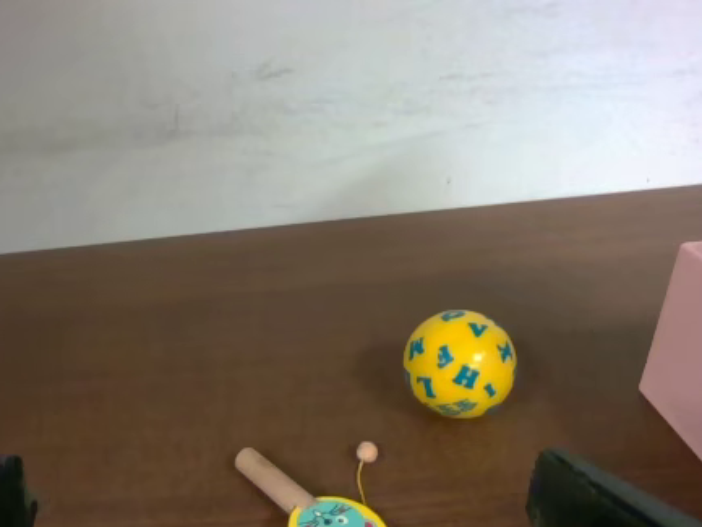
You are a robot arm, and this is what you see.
1. Set the gripper width for the yellow ball: how wide is it (cm)? Leave out the unit.
6.4
2. At what distance from the camera does the yellow ball appear (cm)? Leave out the unit.
29.8
